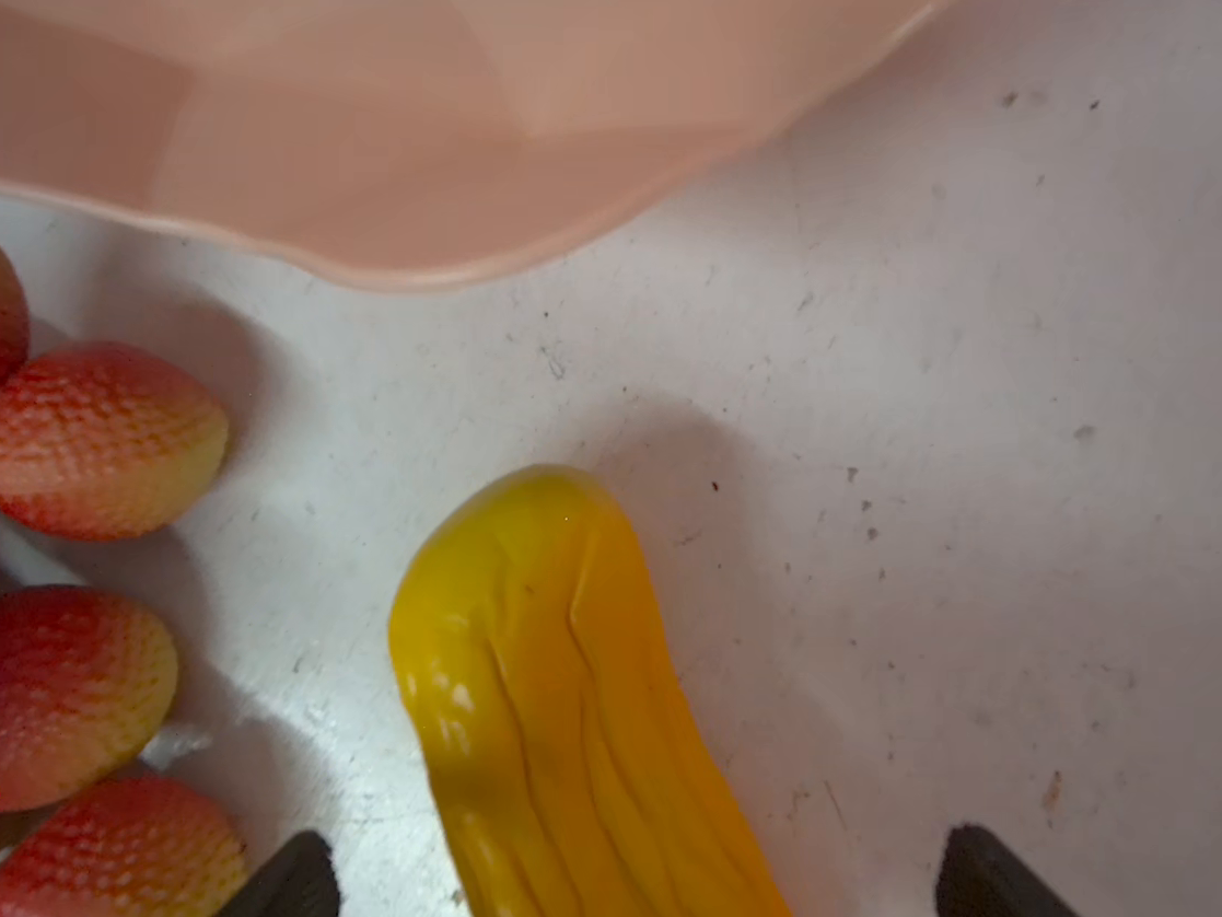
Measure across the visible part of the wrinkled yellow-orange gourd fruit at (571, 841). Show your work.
Physical size ≈ 4.3 cm
Edge pixels: (464, 887), (723, 777)
Size in pixels = √((723 − 464)² + (887 − 777)²) = 281 px
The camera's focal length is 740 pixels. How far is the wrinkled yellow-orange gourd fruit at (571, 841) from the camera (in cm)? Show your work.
Depth = focal length × physical size ÷ size in pixels = 740 × 4.3 ÷ 281 = 11.3 cm
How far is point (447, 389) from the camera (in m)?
0.153
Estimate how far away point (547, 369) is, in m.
0.151
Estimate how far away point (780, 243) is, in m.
0.147
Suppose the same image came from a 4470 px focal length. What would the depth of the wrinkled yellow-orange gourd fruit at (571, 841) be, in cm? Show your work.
Depth = focal length × physical size ÷ size in pixels = 4470 × 4.3 ÷ 281 = 68.4 cm
